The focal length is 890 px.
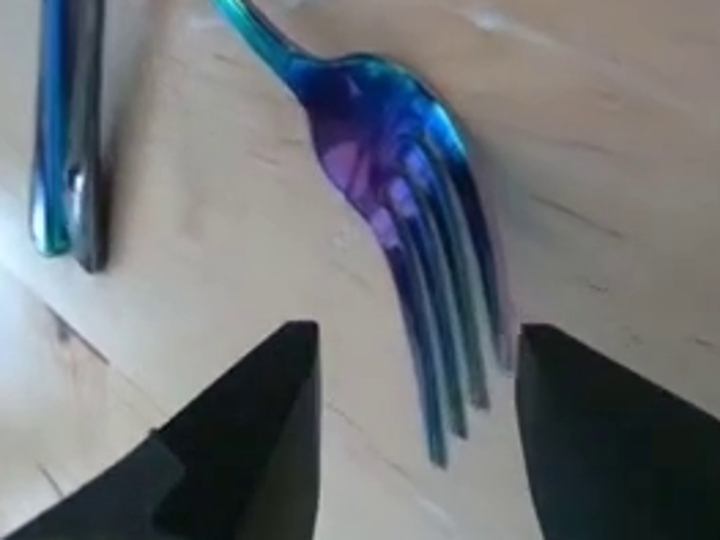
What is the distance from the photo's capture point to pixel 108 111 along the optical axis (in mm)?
181

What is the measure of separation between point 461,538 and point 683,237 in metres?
0.054

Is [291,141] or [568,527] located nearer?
[568,527]

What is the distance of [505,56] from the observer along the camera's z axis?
10.8 centimetres

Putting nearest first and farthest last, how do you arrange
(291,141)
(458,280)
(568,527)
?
(568,527) < (458,280) < (291,141)

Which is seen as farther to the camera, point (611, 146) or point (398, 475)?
point (398, 475)

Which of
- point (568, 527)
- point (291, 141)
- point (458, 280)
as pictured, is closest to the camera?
point (568, 527)

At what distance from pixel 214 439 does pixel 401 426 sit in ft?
0.196

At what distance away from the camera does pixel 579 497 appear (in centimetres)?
8.7

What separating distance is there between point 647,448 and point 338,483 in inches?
2.97

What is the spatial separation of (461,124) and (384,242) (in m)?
0.022

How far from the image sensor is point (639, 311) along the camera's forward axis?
10.0 centimetres

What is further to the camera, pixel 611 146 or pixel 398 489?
pixel 398 489

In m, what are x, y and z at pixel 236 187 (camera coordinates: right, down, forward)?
(-0.021, -0.014, 0.151)

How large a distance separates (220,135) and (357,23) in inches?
1.52

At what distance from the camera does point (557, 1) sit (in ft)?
0.332

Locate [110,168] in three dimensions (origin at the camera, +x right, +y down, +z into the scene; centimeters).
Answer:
(-5.2, -2.1, 18.3)

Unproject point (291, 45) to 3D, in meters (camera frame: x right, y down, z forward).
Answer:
(-0.011, -0.035, 0.135)

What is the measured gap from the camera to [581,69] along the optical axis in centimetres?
10.0

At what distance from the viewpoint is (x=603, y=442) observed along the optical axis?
0.265 ft

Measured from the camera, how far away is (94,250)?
191 millimetres

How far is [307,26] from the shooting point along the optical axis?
133 mm
